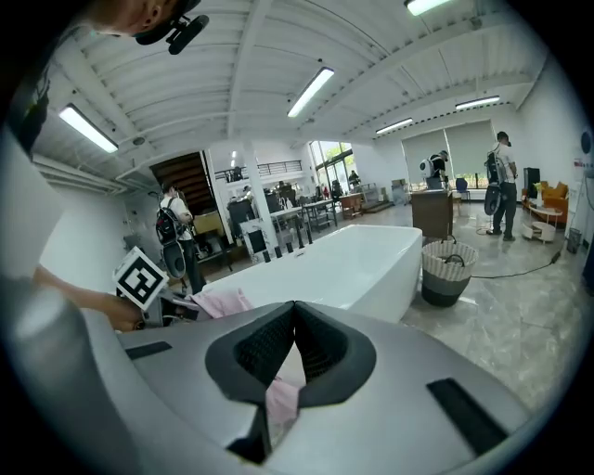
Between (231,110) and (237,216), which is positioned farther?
(237,216)

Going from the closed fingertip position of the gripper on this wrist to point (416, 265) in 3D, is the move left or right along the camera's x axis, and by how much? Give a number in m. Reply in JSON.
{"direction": "right", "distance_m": 0.859}

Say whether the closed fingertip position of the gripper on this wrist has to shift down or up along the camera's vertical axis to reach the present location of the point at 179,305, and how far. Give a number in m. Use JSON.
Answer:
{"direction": "down", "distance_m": 0.062}

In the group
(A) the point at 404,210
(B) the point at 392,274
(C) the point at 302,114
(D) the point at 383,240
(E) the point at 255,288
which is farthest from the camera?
(A) the point at 404,210

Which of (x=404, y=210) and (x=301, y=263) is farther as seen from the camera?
(x=404, y=210)

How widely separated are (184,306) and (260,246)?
2.643 m

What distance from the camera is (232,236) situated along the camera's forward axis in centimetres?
323.2

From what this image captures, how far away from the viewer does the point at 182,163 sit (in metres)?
2.709

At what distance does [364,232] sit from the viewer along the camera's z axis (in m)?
1.278

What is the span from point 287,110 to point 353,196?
3.032 m

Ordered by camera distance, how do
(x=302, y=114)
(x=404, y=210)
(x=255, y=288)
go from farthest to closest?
(x=404, y=210) → (x=302, y=114) → (x=255, y=288)

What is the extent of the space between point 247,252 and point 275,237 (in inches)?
29.71

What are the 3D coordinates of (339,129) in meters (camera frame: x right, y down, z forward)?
(1.349, -3.362, 3.712)

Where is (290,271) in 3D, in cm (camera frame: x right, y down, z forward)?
(-4.2, 27.5, 106.2)

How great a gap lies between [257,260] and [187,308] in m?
2.652

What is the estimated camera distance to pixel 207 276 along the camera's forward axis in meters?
2.511

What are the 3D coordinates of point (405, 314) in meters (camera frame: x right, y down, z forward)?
(0.821, 0.592, 0.823)

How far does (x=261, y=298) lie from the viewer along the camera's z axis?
94.9 centimetres

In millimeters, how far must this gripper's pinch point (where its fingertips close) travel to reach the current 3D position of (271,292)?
969

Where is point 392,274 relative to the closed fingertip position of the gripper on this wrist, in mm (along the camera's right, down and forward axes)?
(467, 132, 481)

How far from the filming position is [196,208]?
11.198 ft

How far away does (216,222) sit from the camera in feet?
9.193

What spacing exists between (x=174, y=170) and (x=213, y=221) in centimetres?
180.9

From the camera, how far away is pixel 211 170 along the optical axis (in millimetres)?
2787

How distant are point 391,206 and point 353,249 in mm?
4697

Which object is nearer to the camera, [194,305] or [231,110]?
[194,305]

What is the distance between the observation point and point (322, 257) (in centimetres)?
119.9
